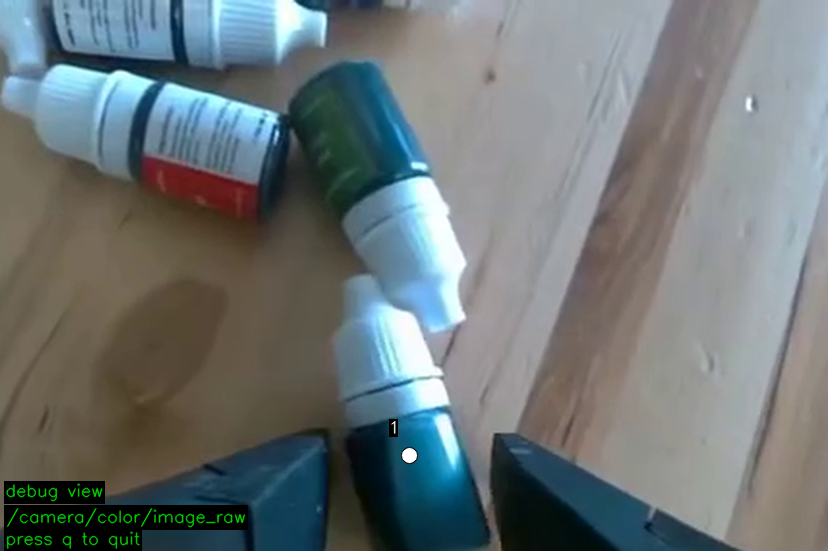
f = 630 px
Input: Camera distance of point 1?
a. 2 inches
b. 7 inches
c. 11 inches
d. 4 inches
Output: d.
